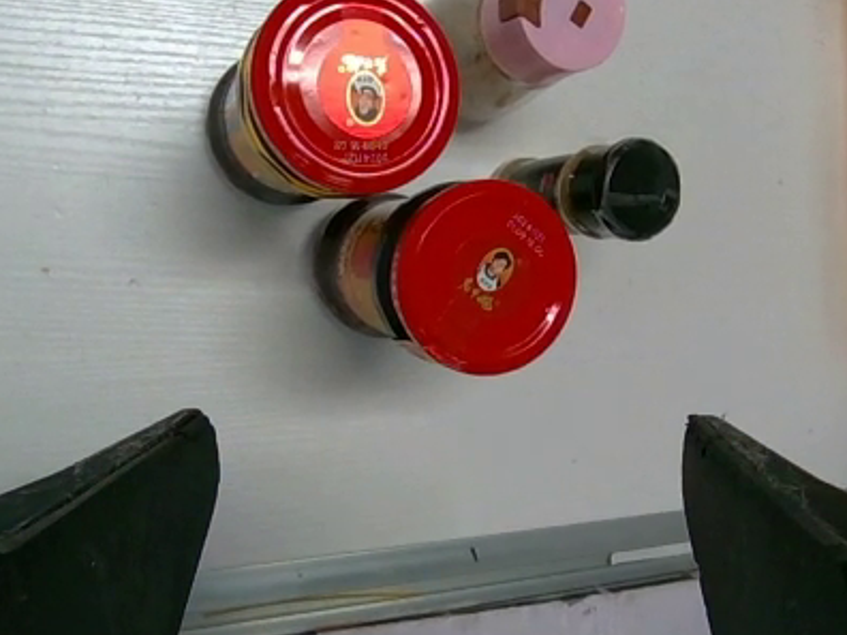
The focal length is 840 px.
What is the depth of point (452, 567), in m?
0.44
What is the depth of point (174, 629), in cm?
12.9
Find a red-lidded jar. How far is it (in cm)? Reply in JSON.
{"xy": [336, 105], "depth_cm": 25.2}
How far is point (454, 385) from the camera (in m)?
0.43
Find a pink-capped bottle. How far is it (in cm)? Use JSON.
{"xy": [527, 24], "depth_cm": 30.5}
